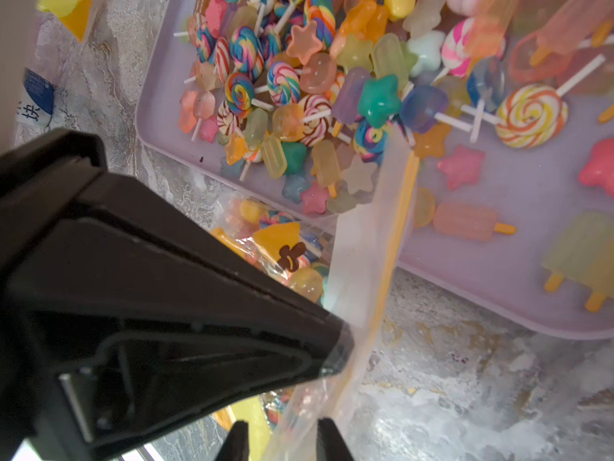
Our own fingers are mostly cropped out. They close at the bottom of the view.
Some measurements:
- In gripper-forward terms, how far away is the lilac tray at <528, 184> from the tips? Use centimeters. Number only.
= 8.4
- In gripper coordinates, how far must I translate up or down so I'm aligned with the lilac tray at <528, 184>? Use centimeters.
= up: 5.5
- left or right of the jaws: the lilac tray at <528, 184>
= right
